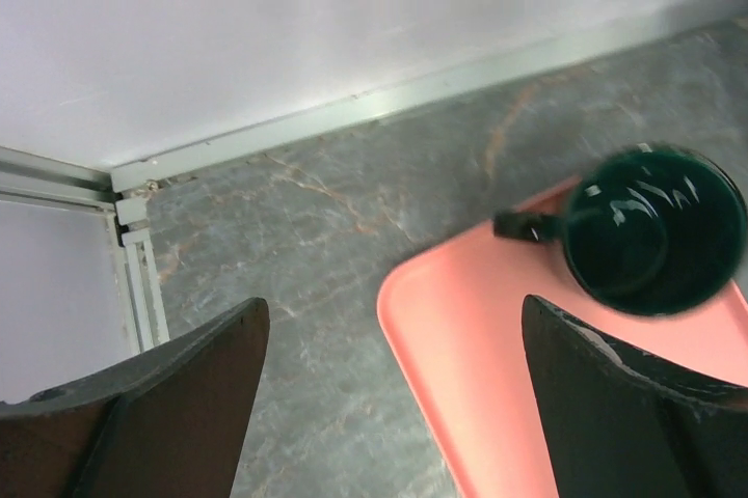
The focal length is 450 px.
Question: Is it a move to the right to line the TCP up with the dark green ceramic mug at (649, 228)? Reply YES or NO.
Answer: YES

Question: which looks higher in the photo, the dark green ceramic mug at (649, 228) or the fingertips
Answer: the dark green ceramic mug at (649, 228)

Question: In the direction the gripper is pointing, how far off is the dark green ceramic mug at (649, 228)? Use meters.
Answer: 0.115 meters

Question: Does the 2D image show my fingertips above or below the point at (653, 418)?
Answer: above

